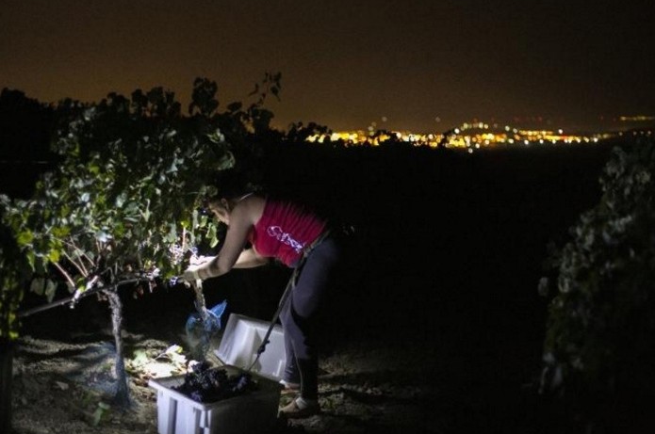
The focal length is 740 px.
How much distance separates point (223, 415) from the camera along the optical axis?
15.6 feet

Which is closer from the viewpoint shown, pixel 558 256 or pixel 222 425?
pixel 558 256

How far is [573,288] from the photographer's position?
3.08 metres

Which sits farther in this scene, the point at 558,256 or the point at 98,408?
the point at 98,408

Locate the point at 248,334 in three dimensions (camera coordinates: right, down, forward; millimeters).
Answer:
(-712, 1059, 6592)

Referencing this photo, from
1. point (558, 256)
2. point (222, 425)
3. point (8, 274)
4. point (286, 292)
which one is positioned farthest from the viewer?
point (286, 292)

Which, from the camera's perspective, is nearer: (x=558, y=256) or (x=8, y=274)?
(x=558, y=256)

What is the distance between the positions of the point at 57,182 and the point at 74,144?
0.28m

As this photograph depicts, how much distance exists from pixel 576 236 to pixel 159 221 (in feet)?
9.65

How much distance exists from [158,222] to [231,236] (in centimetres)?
56

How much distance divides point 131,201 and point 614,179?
115 inches

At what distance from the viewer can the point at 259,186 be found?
6.50 m

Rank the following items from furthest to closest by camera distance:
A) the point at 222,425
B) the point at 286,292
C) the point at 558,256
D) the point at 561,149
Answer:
the point at 561,149
the point at 286,292
the point at 222,425
the point at 558,256

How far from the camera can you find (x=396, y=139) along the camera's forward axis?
48.9 feet

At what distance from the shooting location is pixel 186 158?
494 centimetres

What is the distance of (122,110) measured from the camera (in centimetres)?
477

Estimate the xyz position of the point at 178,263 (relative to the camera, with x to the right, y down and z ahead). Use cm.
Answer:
(-112, 35, 553)

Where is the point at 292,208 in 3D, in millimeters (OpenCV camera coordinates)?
(-263, -64, 5532)

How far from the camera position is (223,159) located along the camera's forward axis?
5.07 metres

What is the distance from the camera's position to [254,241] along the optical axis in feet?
18.8

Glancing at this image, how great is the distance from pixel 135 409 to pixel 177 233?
1.46 m

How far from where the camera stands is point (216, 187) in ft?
18.1

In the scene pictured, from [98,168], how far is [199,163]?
709 millimetres
